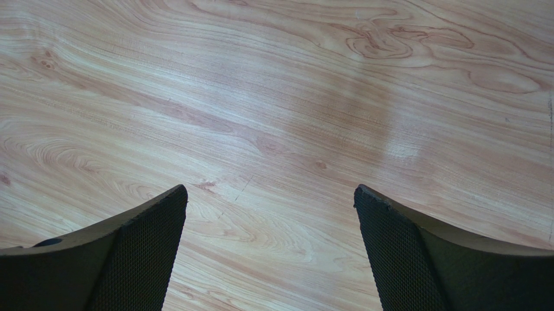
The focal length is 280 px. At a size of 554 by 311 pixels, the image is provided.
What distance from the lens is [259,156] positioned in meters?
0.245

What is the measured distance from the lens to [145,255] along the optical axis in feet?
0.327

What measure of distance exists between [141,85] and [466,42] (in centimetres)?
25.8

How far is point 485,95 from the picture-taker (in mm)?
192

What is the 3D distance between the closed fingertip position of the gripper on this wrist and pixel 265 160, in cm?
9.7

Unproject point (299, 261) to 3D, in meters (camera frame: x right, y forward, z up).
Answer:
(0.025, 0.270, -0.104)

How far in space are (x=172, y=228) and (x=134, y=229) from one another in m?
0.034

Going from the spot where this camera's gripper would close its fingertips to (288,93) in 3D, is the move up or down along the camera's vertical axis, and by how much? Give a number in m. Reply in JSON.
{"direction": "up", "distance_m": 0.066}

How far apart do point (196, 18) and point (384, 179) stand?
0.200 m

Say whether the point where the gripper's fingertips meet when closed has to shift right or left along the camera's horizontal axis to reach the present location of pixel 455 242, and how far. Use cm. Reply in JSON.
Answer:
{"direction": "right", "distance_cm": 4.8}

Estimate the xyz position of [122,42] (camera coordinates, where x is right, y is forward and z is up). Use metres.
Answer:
(-0.132, 0.242, 0.098)

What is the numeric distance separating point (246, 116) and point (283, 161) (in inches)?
1.99

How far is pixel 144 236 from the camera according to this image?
0.099 meters

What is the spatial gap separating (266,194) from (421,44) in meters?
0.169

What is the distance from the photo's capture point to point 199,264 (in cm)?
30.1

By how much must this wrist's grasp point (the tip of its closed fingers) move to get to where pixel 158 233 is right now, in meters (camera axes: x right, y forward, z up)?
(-0.045, -0.039, -0.014)

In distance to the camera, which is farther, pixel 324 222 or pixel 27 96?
pixel 27 96

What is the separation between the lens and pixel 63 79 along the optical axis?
0.268 m

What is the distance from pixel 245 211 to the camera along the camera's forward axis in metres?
0.266

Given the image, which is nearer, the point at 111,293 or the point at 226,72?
the point at 111,293

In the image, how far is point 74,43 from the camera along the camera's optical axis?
0.253 metres

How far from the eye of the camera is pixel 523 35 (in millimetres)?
177

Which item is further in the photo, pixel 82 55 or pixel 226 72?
pixel 82 55

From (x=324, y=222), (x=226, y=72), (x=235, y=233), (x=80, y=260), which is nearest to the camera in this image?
(x=80, y=260)

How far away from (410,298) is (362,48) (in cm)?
16.8

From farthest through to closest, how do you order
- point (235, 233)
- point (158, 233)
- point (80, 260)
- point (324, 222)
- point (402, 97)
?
1. point (235, 233)
2. point (324, 222)
3. point (402, 97)
4. point (158, 233)
5. point (80, 260)

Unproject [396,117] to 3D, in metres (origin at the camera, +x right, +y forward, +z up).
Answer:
(0.093, 0.210, 0.028)
